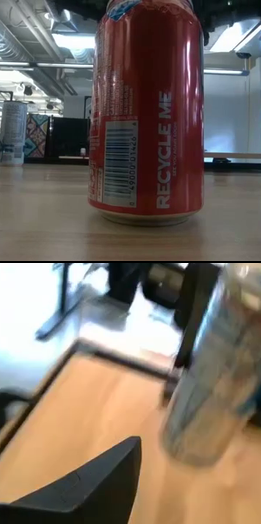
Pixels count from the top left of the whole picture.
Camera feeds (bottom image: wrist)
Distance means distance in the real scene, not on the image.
Straight-line distance, the spot at (94, 370) to the spot at (214, 379): 46.0 cm.
Going straight from the can at (241, 352) to the spot at (231, 403) covers 3.2 cm.
The direct distance between the spot at (84, 309) and the spot at (177, 406) works out to 245.2 cm.
Of the can at (241, 352) and the spot at (204, 500), the one nearer the lens is the can at (241, 352).
Along the camera's viewing axis, the spot at (3, 364) is 181.3 cm out.
In this image, the depth of the spot at (231, 403) is roughly 14.3 cm.
The spot at (177, 406) lies at roughly 17.0 cm from the camera.
